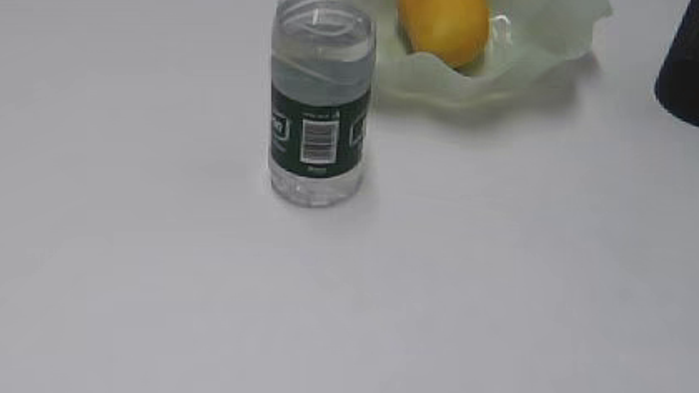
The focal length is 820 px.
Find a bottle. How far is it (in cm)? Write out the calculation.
Position in the image: (318, 89)
Edges: (271, 66), (373, 68)
Apparent span = sqrt((373 - 271)^2 + (68 - 66)^2) = 102 px
Physical span: about 5.6 cm
Depth = focal length * physical span / apparent span = 820 * 5.6 / 102 = 45.0 cm
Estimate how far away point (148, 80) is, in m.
0.59
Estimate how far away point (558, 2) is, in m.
0.62
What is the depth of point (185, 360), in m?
0.42
